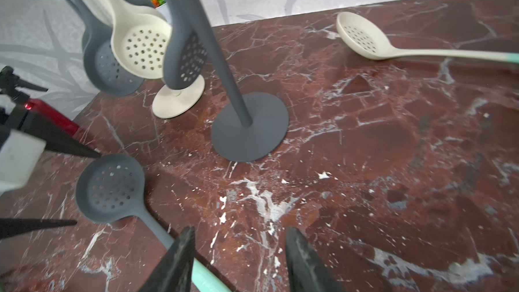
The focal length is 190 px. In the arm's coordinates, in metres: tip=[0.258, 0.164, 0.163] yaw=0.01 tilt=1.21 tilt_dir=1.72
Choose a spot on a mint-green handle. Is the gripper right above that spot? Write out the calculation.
Mint-green handle: at (207, 282)
Where the gripper would land: (289, 275)
Error right in the image ≈ -0.089 m
Error up in the image ≈ -0.005 m
Image right, in the arm's axes = (cos(yaw), sin(yaw)) = (cos(0.01), sin(0.01)) = (1.000, 0.010)
Image up, in the arm's axes = (-sin(yaw), cos(yaw)) = (-0.010, 1.000)
Move = error right * image right + error up * image up = -0.089 * (1.000, 0.010) + (-0.005) * (-0.010, 1.000) = (-0.089, -0.006) m
Target = tip + move = (0.258, 0.164) + (-0.089, -0.006) = (0.169, 0.158) m
Distance to move = sqrt((-0.089)^2 + (-0.006)^2) = 0.089 m
Lined up (within 0.02 m)? 0.089 >= 0.02, so no
